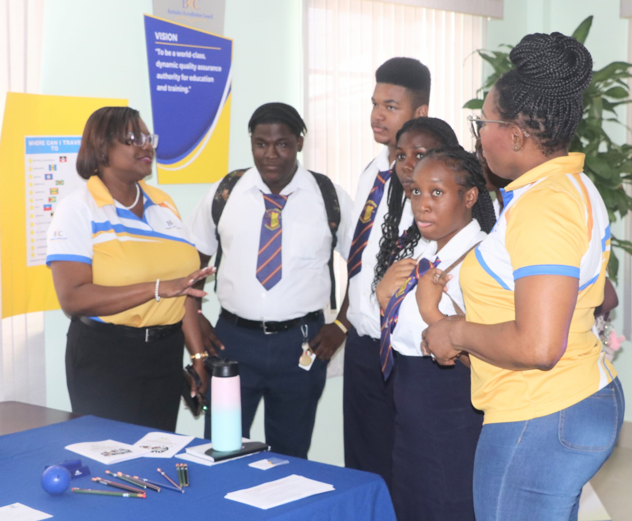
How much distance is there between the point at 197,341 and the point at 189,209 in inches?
39.7

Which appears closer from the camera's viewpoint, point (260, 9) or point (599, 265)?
point (599, 265)

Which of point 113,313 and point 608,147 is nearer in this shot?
point 113,313

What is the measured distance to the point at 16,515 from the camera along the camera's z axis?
4.72 ft

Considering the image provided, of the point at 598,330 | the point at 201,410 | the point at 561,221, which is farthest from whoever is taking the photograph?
the point at 598,330

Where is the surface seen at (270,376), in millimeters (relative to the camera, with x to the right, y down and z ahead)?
(-195, 495, 2900)

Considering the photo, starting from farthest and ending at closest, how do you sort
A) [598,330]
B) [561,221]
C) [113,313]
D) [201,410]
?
[598,330], [201,410], [113,313], [561,221]

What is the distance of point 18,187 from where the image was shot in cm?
291

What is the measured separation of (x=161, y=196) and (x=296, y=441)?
1.21m

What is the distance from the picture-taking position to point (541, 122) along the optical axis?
142cm

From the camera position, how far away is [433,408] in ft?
6.16

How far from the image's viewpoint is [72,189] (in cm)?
306

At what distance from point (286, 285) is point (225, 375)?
3.61ft

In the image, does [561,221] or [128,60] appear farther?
[128,60]

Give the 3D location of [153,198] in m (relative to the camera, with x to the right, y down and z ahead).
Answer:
(-0.67, -0.26, 2.79)

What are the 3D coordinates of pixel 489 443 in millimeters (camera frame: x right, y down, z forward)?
(371, 391, 1456)

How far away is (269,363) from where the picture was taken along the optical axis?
9.38ft

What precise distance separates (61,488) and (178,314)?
1163 millimetres

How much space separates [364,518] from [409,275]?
0.71 metres

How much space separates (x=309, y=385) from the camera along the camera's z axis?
2.95 metres

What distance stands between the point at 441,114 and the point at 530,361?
346 cm

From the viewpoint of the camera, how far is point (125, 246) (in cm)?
258

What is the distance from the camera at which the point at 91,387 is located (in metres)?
2.50
